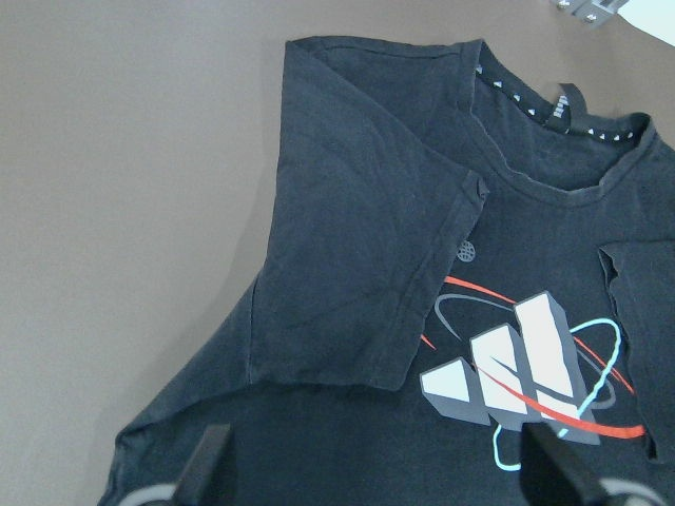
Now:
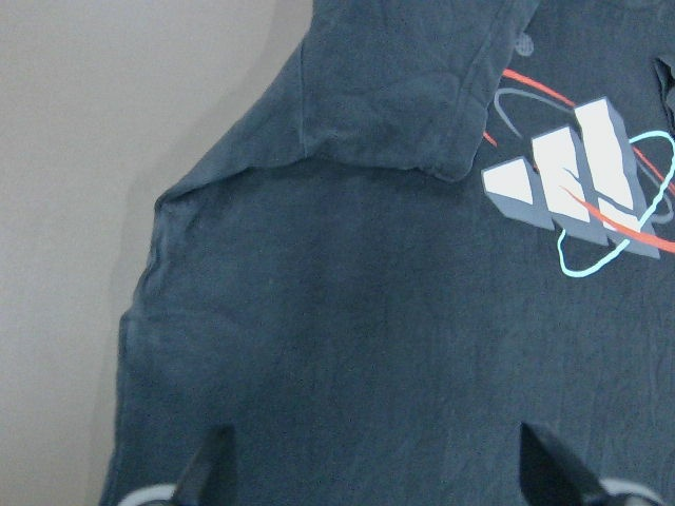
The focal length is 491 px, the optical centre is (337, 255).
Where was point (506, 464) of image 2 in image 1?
out of view
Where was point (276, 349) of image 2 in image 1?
out of view
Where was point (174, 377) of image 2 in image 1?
out of view
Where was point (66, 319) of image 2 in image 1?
out of view
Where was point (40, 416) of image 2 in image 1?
out of view
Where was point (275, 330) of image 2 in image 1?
out of view
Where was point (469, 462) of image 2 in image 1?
out of view
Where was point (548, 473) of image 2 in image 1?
on the gripper
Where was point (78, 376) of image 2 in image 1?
out of view
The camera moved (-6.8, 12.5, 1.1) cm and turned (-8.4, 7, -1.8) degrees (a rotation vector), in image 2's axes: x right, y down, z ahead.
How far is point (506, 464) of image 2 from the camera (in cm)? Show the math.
Match in image 1: out of view, so can't triangulate
Depth by eye ≈ 29.9 cm
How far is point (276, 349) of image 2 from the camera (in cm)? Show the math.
Match in image 1: out of view, so can't triangulate
Depth by eye ≈ 25.9 cm
